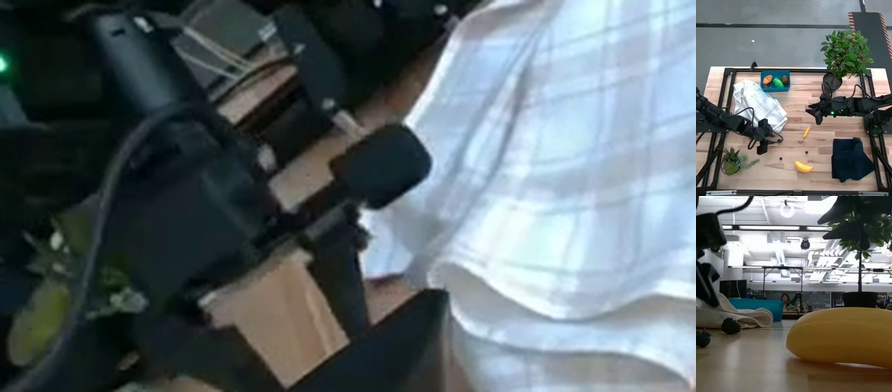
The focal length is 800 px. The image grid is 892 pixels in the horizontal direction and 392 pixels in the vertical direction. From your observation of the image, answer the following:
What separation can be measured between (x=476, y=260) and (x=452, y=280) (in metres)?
0.014

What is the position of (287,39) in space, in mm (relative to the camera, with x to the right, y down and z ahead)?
(-45, -126, 666)

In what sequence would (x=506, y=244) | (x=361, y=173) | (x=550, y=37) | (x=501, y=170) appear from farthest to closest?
(x=550, y=37) → (x=501, y=170) → (x=506, y=244) → (x=361, y=173)

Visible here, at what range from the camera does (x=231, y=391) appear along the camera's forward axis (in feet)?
1.172

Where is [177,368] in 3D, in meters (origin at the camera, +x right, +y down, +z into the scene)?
(-0.067, 0.071, 0.348)

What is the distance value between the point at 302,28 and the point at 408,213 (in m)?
0.243

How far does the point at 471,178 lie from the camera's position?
442 millimetres

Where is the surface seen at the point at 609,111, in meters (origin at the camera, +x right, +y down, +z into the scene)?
(0.137, -0.045, 0.401)

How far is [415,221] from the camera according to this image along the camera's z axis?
46.5 centimetres

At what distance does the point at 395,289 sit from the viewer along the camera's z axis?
1.517 feet

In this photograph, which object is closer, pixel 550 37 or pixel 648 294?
pixel 648 294

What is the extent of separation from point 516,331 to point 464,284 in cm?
3.2

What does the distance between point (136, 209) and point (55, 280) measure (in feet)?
0.889

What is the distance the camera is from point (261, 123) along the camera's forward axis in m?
0.660

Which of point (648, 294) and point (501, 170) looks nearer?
point (648, 294)

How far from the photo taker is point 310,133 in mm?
616

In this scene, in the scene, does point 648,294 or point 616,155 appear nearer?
point 648,294

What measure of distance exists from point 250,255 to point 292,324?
0.572 feet

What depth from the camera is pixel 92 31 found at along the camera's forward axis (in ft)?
1.154

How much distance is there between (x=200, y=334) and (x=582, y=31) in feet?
0.861

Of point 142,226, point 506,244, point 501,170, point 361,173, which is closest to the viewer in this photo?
point 142,226

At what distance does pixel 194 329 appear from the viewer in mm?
346

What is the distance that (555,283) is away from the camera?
0.354 metres
